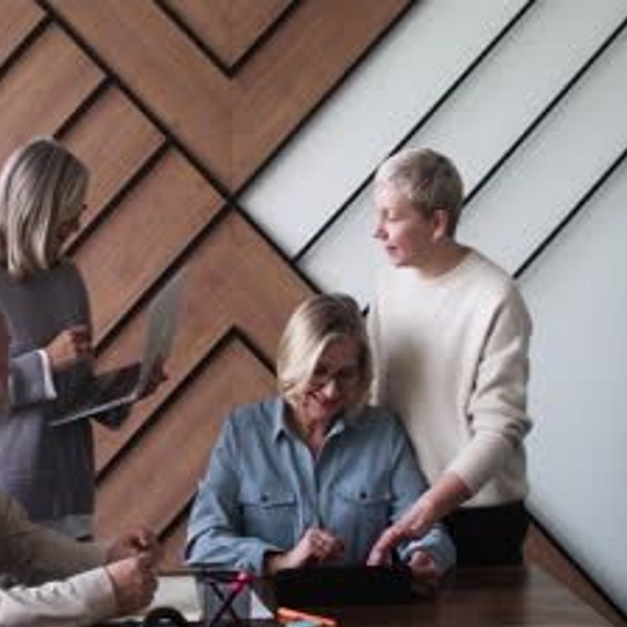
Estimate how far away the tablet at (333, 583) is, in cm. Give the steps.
Edges: (269, 590), (413, 583)
Actual size ≈ 22.8 cm
Apparent size = √((413 − 269)² + (590 − 583)²) = 144 px
Focal length ≈ 1270 px
Distance from the camera = focal length × actual size / apparent size = 1270 × 22.8 / 144 = 201.1 cm
